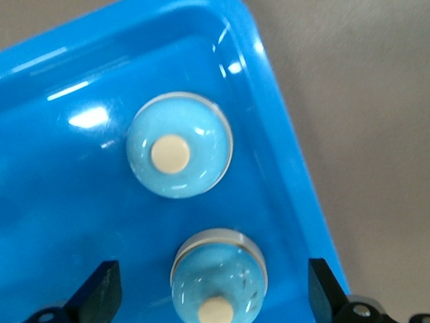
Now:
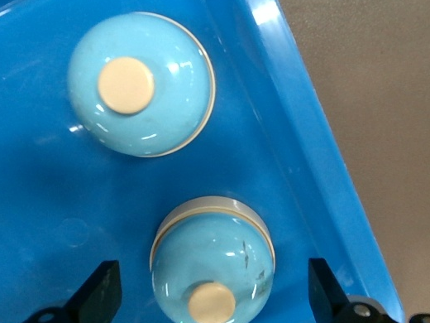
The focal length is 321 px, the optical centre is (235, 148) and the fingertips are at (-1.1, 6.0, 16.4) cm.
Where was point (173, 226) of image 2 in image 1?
[191, 250]
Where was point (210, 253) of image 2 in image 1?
[217, 275]
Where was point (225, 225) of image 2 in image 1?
[230, 254]
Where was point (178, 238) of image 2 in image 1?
[194, 260]
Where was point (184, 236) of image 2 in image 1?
[200, 259]
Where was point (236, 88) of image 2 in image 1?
[248, 148]
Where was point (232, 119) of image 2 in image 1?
[244, 172]
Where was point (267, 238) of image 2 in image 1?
[262, 265]
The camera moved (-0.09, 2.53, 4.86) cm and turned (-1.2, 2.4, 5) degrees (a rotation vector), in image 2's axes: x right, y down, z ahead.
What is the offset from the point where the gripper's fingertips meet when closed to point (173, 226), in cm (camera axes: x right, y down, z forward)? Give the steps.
Match in image 1: (191, 250)
Lens distortion: small
Corrected for the turn = (191, 250) rotated by (1.2, -2.4, -5) degrees = (186, 247)
Parallax in y = 247 − 226 = 21 px
Pixels from centre = 247 − 148 = 99 px
Depth = (focal length × move down − pixels from centre × move ahead) / parallax = (321 × 2.53 − 99 × 4.86) / 21 = (812.13 − 481.14) / 21 = 330.99 / 21 = 15.8 cm
Right of the camera = (x − centre x) × depth / focal length = (173 − 235) × 15.8 / 321 = -3.1 cm
Down from the camera = (y − centre y) × depth / focal length = (226 − 148) × 15.8 / 321 = 3.8 cm
Offset = (right, down, depth) − fingertips = (-3.1, 3.8, 15.8) − (-1.1, 6.0, 16.4) = (-2.0, -2.2, -0.6) cm
Between the fingers? no
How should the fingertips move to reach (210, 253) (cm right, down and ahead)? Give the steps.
Match in image 1: (217, 275)
Lens distortion: small
Corrected for the turn = (217, 275) rotated by (1.2, -2.4, -5) degrees = (214, 269)
Parallax in y = 269 − 253 = 16 px
Pixels from centre = 269 − 148 = 121 px
Depth = (focal length × move down − pixels from centre × move ahead) / parallax = (321 × 2.53 − 121 × 4.86) / 16 = (812.13 − 588.06) / 16 = 224.07 / 16 = 14.0 cm
Right of the camera = (x − centre x) × depth / focal length = (210 − 235) × 14.0 / 321 = -1.1 cm
Down from the camera = (y − centre y) × depth / focal length = (253 − 148) × 14.0 / 321 = 4.6 cm
Offset = (right, down, depth) − fingertips = (-1.1, 4.6, 14.0) − (-1.1, 6.0, 16.4) = (0.0, -1.4, -2.4) cm
Between the fingers? maybe
